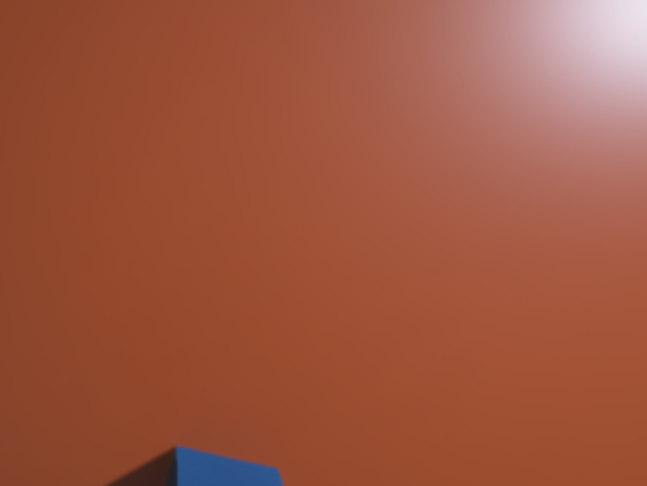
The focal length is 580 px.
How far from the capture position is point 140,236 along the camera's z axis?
0.152m

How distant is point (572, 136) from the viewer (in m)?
0.181

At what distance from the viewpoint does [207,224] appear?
0.513 ft

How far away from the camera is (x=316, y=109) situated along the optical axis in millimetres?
160

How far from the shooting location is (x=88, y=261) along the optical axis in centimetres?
14.9

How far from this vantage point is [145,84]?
14.8 cm

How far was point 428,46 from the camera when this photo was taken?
16.6cm

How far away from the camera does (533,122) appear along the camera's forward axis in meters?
0.177
